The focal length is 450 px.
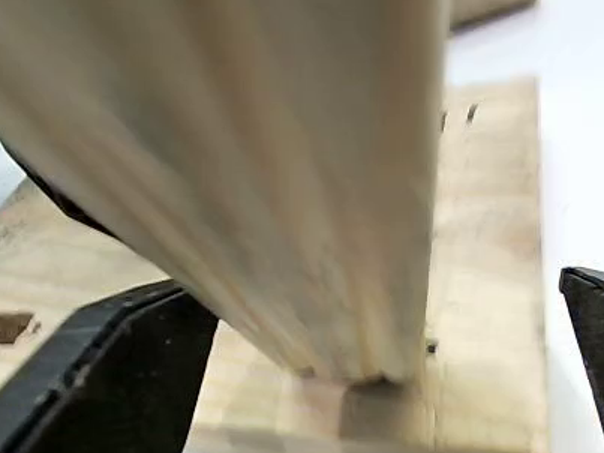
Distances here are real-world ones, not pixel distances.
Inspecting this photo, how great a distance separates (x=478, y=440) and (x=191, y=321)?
2.49 inches

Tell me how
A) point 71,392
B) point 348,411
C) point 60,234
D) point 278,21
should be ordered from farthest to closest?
point 60,234 > point 348,411 > point 71,392 > point 278,21

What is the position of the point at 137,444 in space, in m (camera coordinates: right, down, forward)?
(-0.024, 0.033, 0.071)

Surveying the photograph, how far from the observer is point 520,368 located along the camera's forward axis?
96 millimetres

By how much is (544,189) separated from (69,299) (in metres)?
0.168

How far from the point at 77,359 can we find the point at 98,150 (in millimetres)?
31

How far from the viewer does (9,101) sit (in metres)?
0.047

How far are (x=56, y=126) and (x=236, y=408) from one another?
0.088 metres

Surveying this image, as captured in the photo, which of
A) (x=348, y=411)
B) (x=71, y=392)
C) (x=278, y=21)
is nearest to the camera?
(x=278, y=21)

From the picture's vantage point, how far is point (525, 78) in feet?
0.544

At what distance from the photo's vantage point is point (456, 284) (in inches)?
4.67

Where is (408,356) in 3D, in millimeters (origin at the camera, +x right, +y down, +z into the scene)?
(22, 27, 90)

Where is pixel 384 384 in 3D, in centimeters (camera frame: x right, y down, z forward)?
(1.9, 3.7, 10.3)

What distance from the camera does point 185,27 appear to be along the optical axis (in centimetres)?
3.9

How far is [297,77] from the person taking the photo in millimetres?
40

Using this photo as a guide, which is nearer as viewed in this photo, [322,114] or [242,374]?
[322,114]

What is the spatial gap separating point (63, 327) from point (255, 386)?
5.6cm

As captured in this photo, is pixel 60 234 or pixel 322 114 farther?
pixel 60 234

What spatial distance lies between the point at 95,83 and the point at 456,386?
9.0cm

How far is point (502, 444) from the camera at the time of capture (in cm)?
8.6

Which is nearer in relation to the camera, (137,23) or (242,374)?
(137,23)

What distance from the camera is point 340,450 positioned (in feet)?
0.346

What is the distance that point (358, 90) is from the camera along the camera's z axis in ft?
0.132
